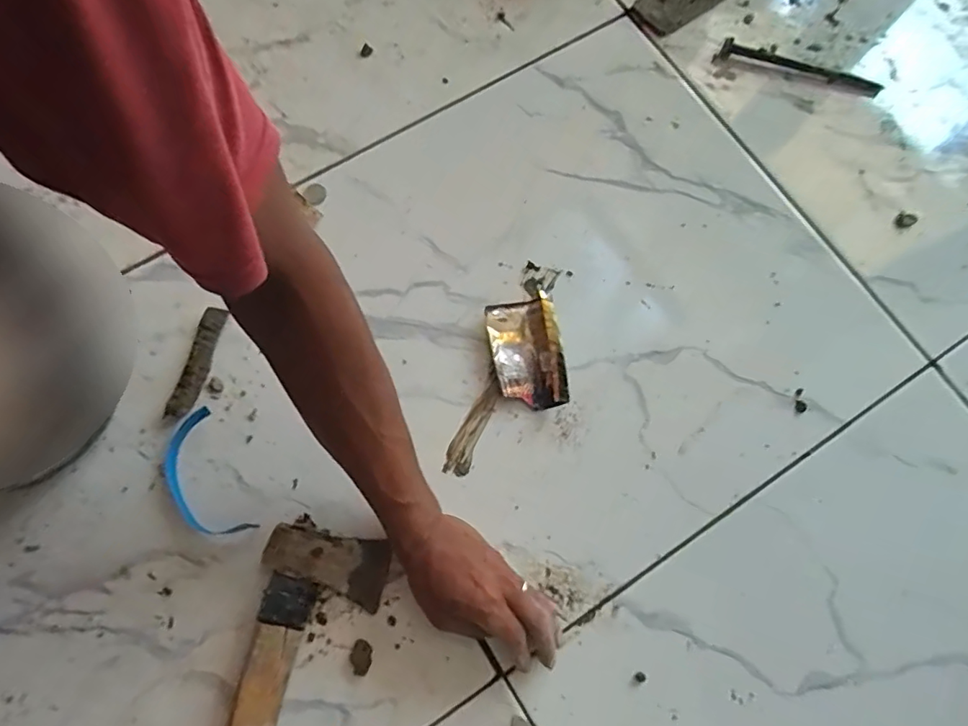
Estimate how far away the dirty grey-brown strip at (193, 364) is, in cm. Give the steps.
Endpoints: (220, 308), (174, 421)
Actual size ≈ 11.3 cm
Size in the image = sqrt((220 - 174)^2 + (421 - 308)^2) = 122 px
Focal length ≈ 530 px
Depth = focal length * actual size / size in the image = 530 * 11.3 / 122 = 49.1 cm
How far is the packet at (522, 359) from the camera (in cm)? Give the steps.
Endpoints: (516, 302), (538, 410)
Actual size ≈ 10.3 cm
Size in the image = sqrt((538 - 516)^2 + (410 - 302)^2) = 110 px
Depth = focal length * actual size / size in the image = 530 * 10.3 / 110 = 49.6 cm
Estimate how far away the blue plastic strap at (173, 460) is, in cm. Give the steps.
Endpoints: (184, 418), (232, 534)
Actual size ≈ 11.0 cm
Size in the image = sqrt((232 - 184)^2 + (534 - 418)^2) = 126 px
Depth = focal length * actual size / size in the image = 530 * 11.0 / 126 = 46.3 cm
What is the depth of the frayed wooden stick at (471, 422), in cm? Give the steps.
Endpoints: (493, 376), (452, 474)
Actual size ≈ 9.9 cm
Size in the image = sqrt((493 - 452)^2 + (474 - 376)^2) = 106 px
Depth = focal length * actual size / size in the image = 530 * 9.9 / 106 = 49.5 cm
